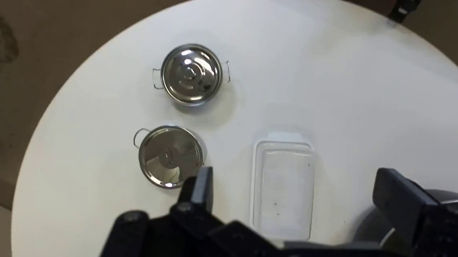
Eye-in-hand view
[INFO] the container grip opening: 4.3 inches
[INFO] the container maximum length: 6.8 inches
[INFO] viewer distance to the container: 20.4 inches
